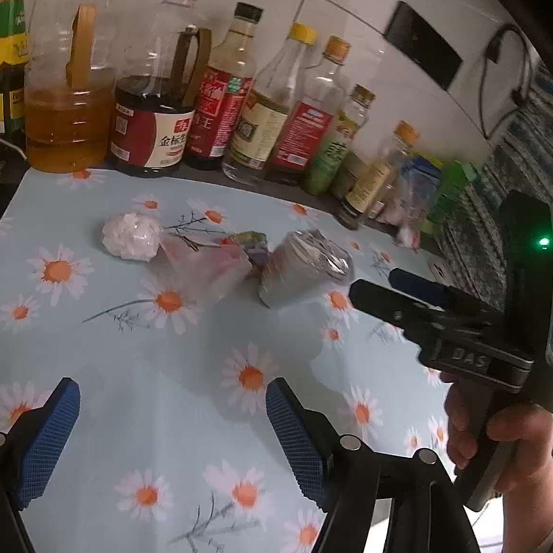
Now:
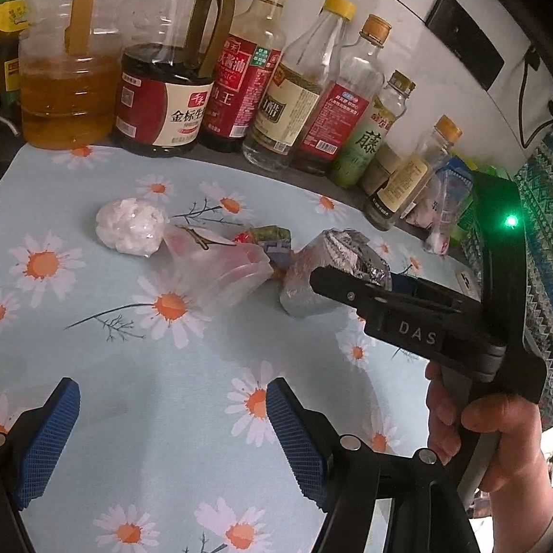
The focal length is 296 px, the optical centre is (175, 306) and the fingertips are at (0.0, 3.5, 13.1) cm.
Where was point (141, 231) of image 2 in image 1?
[142, 240]
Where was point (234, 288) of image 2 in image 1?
[221, 284]
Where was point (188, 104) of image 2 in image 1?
[174, 130]
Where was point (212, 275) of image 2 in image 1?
[203, 274]
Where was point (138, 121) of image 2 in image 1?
[131, 146]
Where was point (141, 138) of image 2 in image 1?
[134, 161]
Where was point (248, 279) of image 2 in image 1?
[233, 276]
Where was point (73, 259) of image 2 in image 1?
[84, 266]
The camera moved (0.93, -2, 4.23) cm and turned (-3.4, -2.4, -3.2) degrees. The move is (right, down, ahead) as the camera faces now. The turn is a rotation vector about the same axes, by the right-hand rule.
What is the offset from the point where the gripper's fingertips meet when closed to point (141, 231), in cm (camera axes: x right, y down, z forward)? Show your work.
In image 1: (142, 240)
Lens distortion: small
Corrected for the turn = (142, 240) rotated by (3.4, 2.4, 3.2) degrees = (158, 220)
Parallax in x = 158 − 141 = 17 px
Pixels from centre = 158 − 175 = -17 px
Depth = (focal length × move right − pixels from centre × move ahead) ÷ parallax = (296 × 0.93 − (-17) × 4.23) ÷ 17 = (275.28 − (-71.91)) ÷ 17 = 347.19 ÷ 17 = 20.4 cm
Right of the camera = (x − centre x) × depth ÷ focal length = (141 − 175) × 20.4 ÷ 296 = -2.3 cm
Down from the camera = (y − centre y) × depth ÷ focal length = (231 − 306) × 20.4 ÷ 296 = -5.2 cm
Offset = (right, down, depth) − fingertips = (-2.3, -5.2, 20.4) − (0.0, 3.5, 13.1) = (-2.3, -8.7, 7.3) cm
Between the fingers? no
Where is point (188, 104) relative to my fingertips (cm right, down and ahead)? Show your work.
In image 1: (174, 130)
Lens distortion: too large to triangulate
Depth by eye ≈ 24.5 cm
Right of the camera ≈ 1.3 cm
Down from the camera ≈ -20.1 cm
Offset = (right, down, depth) − fingertips = (1.3, -20.1, 24.5) − (0.0, 3.5, 13.1) = (1.3, -23.6, 11.4) cm
Between the fingers? no
